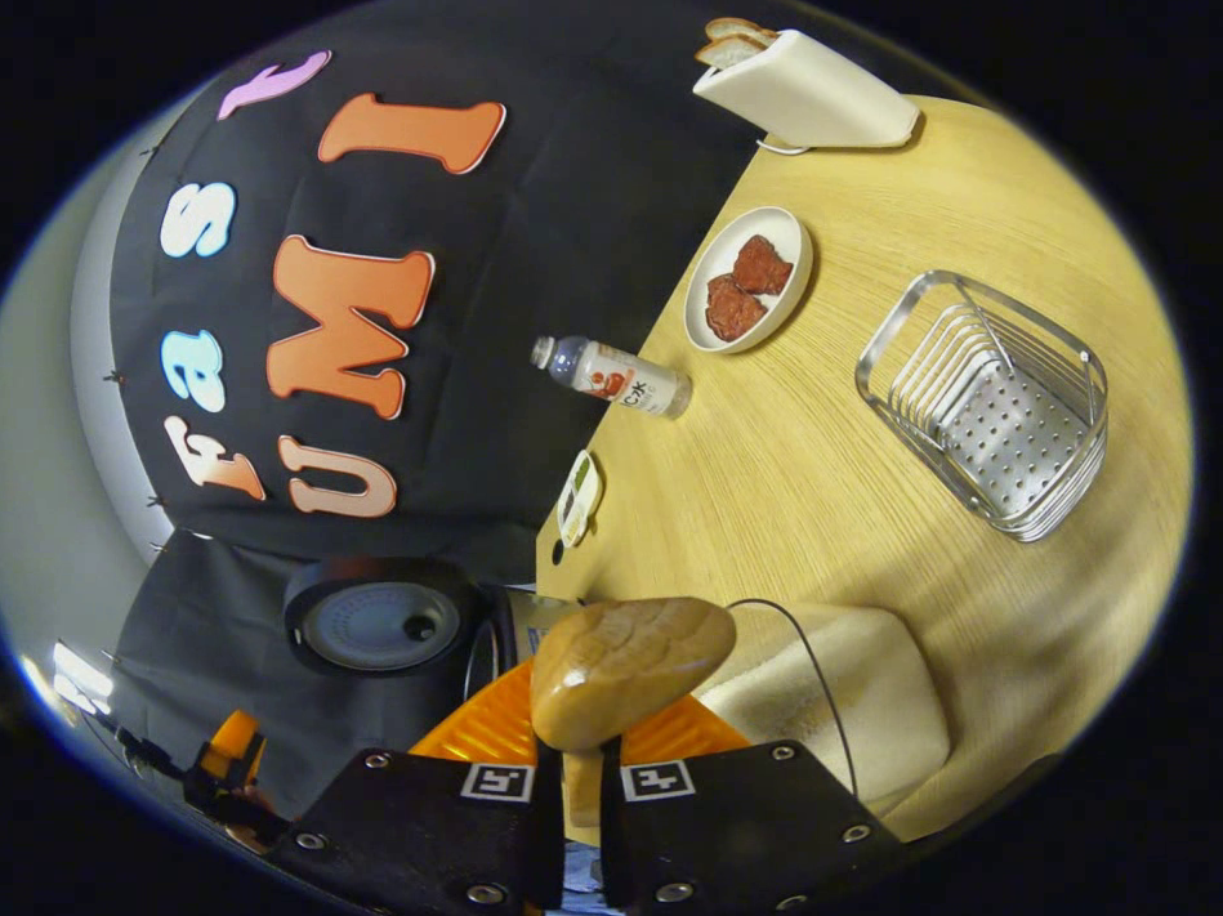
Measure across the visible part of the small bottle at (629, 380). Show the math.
Physical size ≈ 18.8 cm
Endpoints: (532, 348), (689, 400)
Apparent size = √((689 - 532)² + (400 - 348)²) = 165 px
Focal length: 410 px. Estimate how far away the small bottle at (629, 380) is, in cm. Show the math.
Distance = focal length · physical size / apparent size = 410 · 18.8 / 165 = 46.7 cm
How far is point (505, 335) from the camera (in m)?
0.667
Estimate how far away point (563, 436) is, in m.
0.833
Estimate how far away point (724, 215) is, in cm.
46.8
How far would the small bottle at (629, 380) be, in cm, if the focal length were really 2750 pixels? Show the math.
Distance = focal length · physical size / apparent size = 2750 · 18.8 / 165 = 313.3 cm
